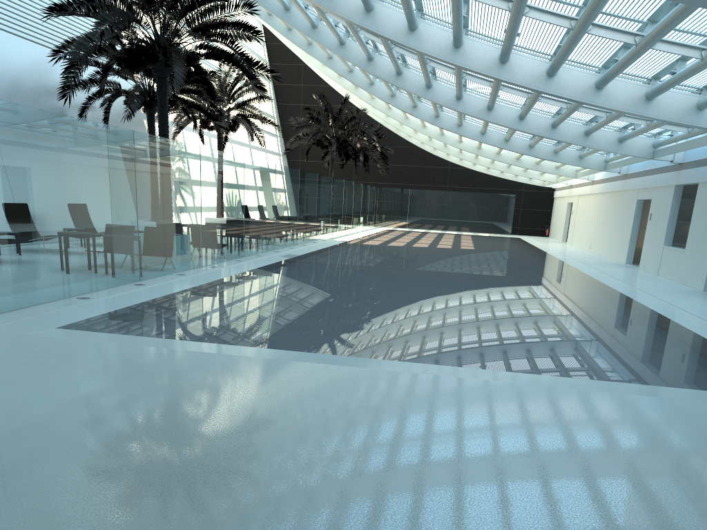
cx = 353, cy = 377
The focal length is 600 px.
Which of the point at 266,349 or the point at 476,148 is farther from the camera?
the point at 476,148

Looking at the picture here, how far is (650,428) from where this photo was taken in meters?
4.99

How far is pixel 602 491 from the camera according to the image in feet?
12.4

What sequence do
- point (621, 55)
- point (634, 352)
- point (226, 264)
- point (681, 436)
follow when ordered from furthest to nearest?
point (226, 264) > point (621, 55) > point (634, 352) > point (681, 436)

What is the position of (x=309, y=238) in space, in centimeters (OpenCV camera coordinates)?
(-173, -548, 2379)

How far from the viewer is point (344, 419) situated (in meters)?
4.78

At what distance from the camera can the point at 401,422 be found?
479cm

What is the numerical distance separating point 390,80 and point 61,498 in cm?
1750

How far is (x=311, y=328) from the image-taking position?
831 cm

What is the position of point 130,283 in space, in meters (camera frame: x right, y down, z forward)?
(-4.06, -1.69, 10.95)

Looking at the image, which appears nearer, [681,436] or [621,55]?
[681,436]

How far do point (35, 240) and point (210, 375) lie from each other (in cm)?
449

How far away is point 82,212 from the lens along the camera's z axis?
9.38 m

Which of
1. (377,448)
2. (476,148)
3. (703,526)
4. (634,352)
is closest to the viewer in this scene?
(703,526)

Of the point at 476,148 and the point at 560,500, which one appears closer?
the point at 560,500

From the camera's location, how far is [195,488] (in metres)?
3.54

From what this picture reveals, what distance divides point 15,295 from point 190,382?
421 centimetres

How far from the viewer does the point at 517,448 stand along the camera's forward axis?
440 centimetres

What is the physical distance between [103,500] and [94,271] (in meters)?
7.51

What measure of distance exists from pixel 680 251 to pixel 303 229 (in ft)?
41.6

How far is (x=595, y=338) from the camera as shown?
8691 millimetres

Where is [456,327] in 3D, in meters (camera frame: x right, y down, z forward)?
(1.52, -0.73, 8.92)

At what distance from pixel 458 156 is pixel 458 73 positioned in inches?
861
